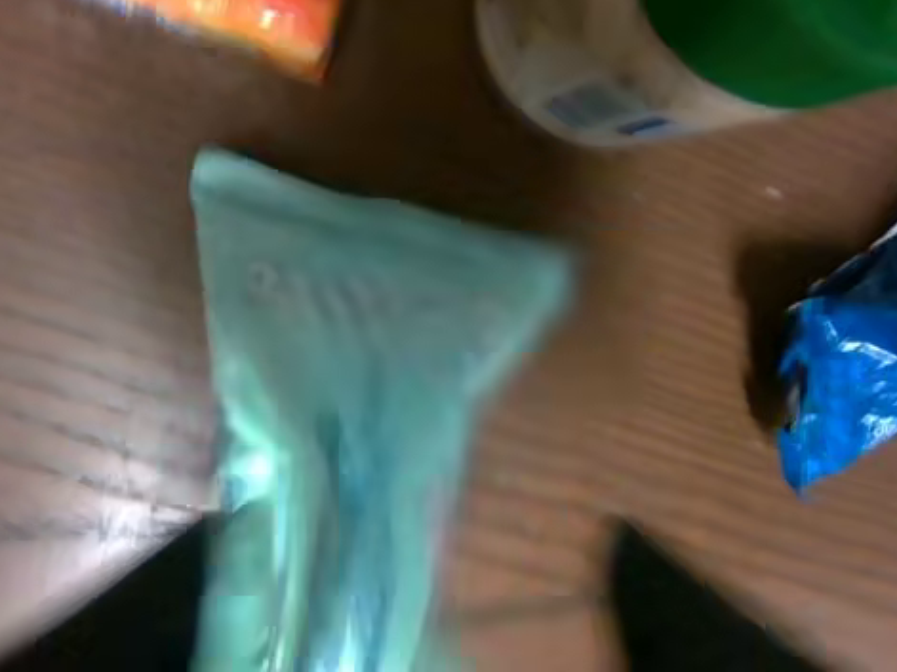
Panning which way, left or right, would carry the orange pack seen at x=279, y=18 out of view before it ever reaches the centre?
right
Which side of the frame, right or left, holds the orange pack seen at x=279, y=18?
left
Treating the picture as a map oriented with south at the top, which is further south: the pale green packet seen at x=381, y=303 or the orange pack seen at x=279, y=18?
the orange pack
